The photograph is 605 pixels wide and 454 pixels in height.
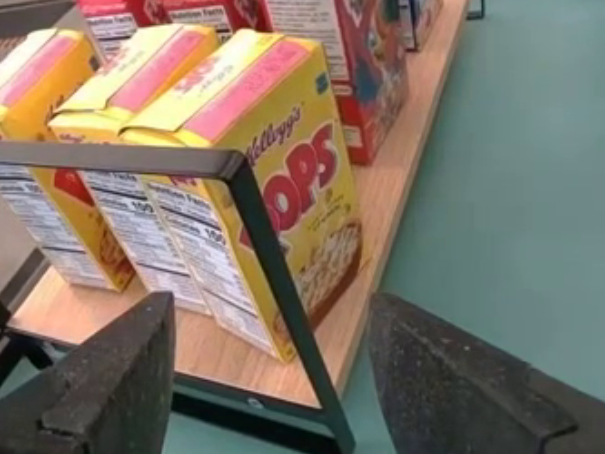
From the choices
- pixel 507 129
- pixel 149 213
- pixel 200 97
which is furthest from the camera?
pixel 507 129

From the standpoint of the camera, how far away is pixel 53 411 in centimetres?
6.0

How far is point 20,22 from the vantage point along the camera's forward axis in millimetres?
3296

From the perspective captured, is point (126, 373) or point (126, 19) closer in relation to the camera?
point (126, 373)

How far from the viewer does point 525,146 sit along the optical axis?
0.39m

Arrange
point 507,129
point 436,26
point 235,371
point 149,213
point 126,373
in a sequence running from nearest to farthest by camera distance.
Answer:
point 126,373
point 149,213
point 235,371
point 507,129
point 436,26

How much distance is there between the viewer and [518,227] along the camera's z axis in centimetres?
34.7

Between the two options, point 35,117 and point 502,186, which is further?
point 502,186

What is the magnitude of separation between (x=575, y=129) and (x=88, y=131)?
30.7 cm

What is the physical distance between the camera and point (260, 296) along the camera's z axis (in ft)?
0.74

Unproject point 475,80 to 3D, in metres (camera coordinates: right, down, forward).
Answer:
(0.124, -0.107, 0.449)

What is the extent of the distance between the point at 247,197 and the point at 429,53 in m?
0.30

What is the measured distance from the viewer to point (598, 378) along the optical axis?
0.919ft

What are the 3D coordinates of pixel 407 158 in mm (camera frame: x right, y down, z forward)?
(58, -39, 344)

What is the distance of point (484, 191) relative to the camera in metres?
0.37

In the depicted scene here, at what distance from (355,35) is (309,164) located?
105 millimetres

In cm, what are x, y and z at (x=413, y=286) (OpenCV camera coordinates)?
(5.9, 3.2, 33.5)

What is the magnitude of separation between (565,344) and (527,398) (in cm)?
24.6

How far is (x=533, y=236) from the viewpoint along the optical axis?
34.1cm

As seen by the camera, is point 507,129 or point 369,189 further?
point 507,129

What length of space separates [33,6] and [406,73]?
12.197ft

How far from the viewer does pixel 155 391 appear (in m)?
0.09

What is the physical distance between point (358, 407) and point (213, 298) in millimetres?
93
